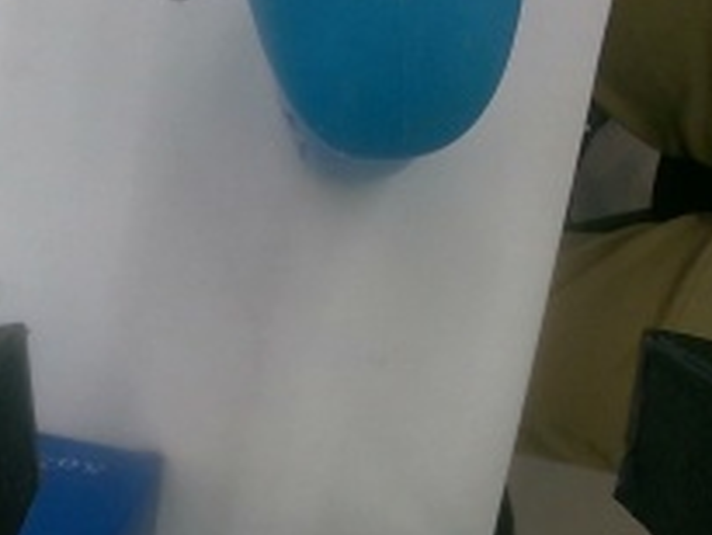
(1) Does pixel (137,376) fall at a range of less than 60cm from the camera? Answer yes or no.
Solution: yes
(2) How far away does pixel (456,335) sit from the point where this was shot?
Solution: Its depth is about 30.9cm.
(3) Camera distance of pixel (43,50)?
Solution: Pixel (43,50) sits about 29.0cm away.
